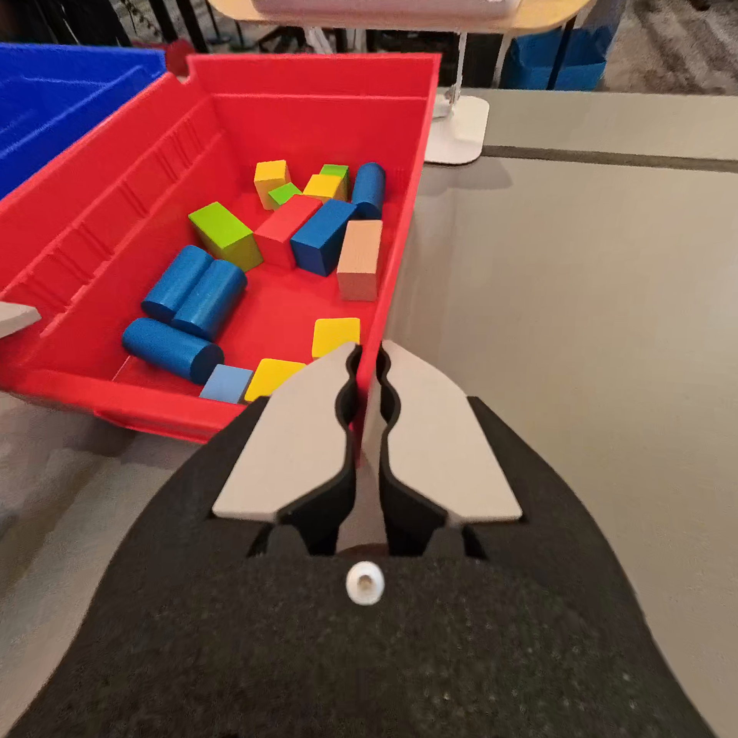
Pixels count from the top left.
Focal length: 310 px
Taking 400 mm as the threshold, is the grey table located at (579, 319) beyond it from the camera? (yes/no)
no
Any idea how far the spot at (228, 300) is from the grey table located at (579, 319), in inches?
The distance is about 10.5 in.
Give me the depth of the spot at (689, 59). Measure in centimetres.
It's about 201.0 cm away.
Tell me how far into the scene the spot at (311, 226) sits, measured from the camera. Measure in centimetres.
Somewhere near 25.4 cm.
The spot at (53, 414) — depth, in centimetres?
21.6 cm.
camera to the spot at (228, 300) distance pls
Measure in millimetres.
234 mm or so.
